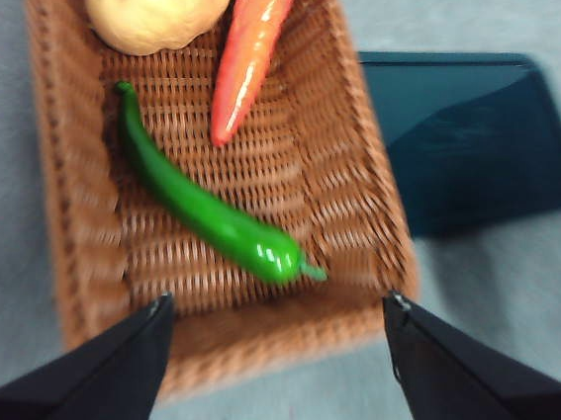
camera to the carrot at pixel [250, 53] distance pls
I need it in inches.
11.7
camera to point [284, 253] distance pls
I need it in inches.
10.5
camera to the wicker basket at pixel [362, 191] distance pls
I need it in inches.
11.5
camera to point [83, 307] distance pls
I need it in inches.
8.1
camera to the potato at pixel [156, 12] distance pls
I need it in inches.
10.7
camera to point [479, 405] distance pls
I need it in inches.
3.2
